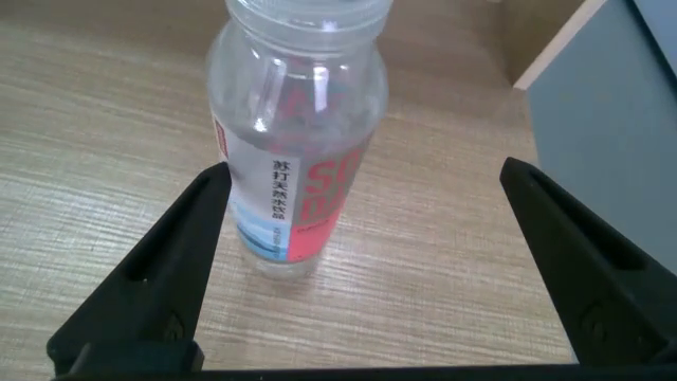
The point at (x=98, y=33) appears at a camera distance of 28.9 cm.
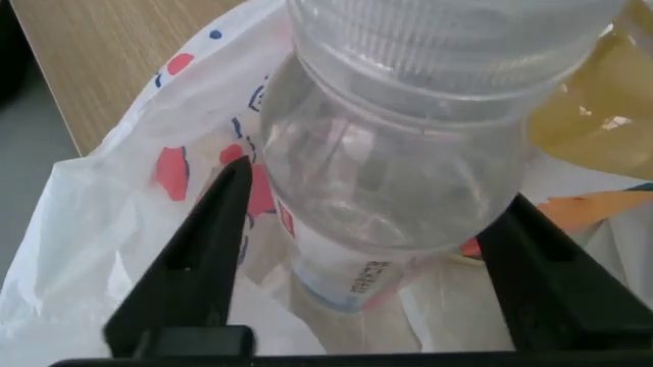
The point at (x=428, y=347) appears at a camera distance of 18.8 cm.
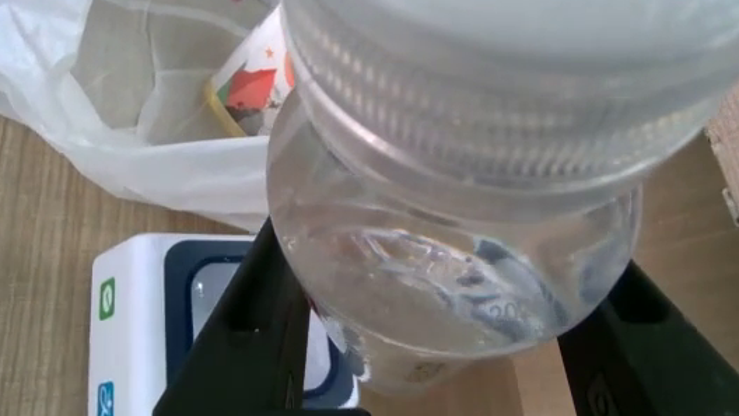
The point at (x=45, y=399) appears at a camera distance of 20.3 cm.
